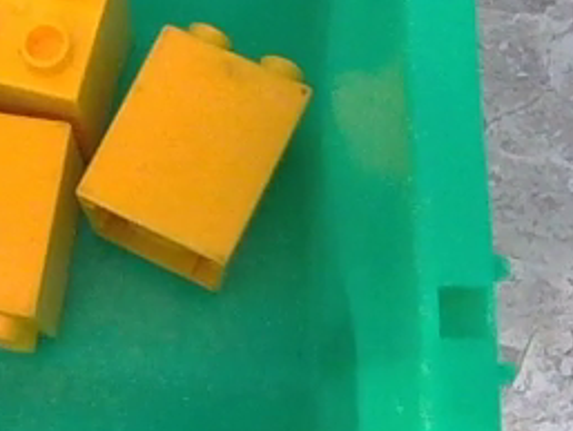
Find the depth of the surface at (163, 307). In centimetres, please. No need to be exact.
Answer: 19
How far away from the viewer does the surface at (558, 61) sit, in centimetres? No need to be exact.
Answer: 21
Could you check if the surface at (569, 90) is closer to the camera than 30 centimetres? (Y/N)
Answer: Y
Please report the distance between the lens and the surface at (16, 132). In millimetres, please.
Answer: 162
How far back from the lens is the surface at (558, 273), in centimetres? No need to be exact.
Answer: 20
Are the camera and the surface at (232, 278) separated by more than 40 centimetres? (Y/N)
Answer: N
